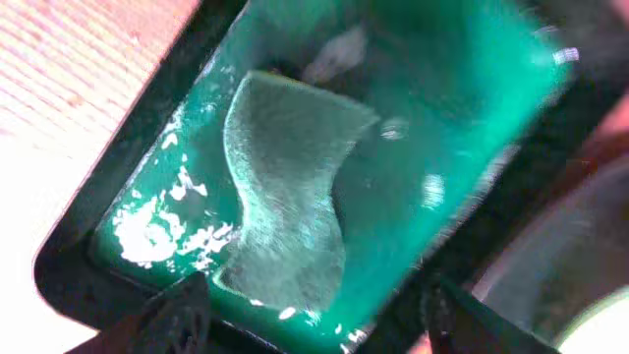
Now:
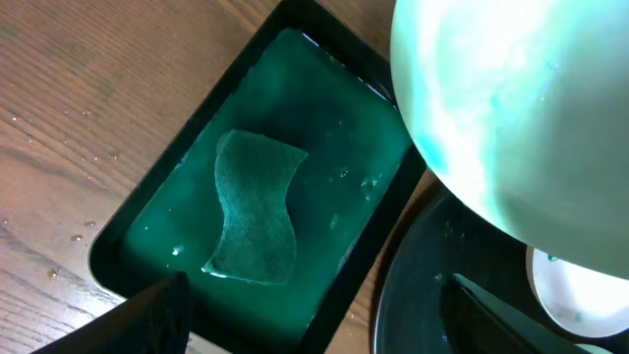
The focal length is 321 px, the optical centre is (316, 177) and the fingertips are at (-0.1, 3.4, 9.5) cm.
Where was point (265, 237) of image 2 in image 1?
[298, 247]
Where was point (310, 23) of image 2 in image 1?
out of view
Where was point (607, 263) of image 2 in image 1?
out of view
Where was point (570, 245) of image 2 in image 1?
out of view
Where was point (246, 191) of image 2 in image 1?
[272, 178]
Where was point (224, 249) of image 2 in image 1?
[242, 258]
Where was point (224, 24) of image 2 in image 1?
out of view
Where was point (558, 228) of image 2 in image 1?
out of view
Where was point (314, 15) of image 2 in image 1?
out of view
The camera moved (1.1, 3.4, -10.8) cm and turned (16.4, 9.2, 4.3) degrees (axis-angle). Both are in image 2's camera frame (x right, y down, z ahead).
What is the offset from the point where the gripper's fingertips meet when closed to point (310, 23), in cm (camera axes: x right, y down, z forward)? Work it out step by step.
Match in image 1: out of view, so can't triangulate
Depth by eye ~ 28.7 cm
Right of the camera = (x - centre x) * depth / focal length = (310 - 316) * 28.7 / 321 = -0.5 cm
Down from the camera = (y - centre y) * depth / focal length = (23 - 177) * 28.7 / 321 = -13.8 cm
From the fingertips = (right, down, depth) - fingertips = (-0.5, -13.8, 28.7) - (-0.1, 3.4, 9.5) = (-0.4, -17.2, 19.2) cm
Between the fingers? no
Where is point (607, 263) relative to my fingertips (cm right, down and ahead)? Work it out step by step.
Match in image 1: out of view, so can't triangulate
Depth by eye ~ 16.6 cm
Right of the camera ~ 15.3 cm
Down from the camera ~ 4.5 cm
From the fingertips = (right, down, depth) - fingertips = (15.3, 4.5, 16.6) - (-0.1, 3.4, 9.5) = (15.4, 1.1, 7.1) cm
Between the fingers? no
